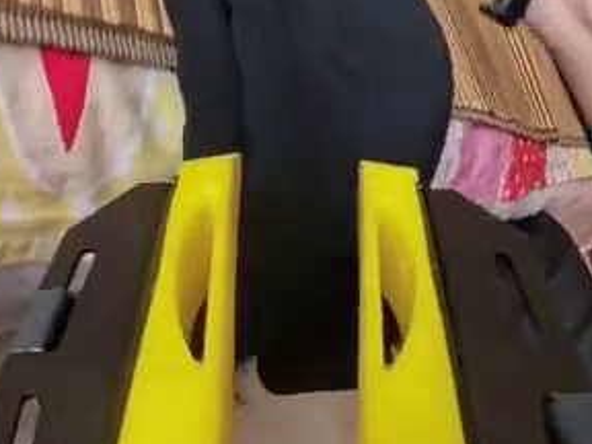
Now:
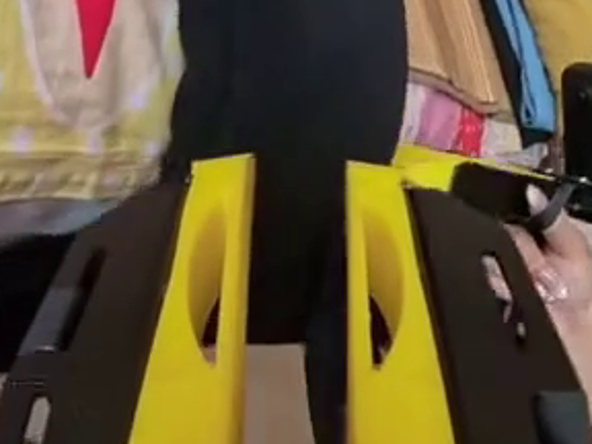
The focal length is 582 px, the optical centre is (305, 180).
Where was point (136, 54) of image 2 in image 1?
[115, 125]
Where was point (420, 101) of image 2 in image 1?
[459, 136]
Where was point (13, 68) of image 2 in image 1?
out of view
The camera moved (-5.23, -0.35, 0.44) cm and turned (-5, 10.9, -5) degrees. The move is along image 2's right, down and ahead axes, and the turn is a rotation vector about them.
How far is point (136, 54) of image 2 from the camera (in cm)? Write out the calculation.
Match in image 1: (115, 125)
Lens distortion: too large to triangulate
Estimated depth ≈ 19.5 cm
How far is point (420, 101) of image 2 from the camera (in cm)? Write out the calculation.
Match in image 1: (459, 136)
Lens distortion: small
Corrected for the turn = (459, 136) rotated by (5, -10.9, 5) degrees = (351, 95)
Shift in x = 351 − 420 = -69 px
Pixels from centre = 351 − 305 = 46 px
Depth = (focal length × move right − pixels from centre × move ahead) ÷ shift = (582 × (-5.23) − 46 × 0.44) ÷ (-69) = (-3043.86 − 20.24) ÷ (-69) = -3064.1 ÷ (-69) = 44.4 cm
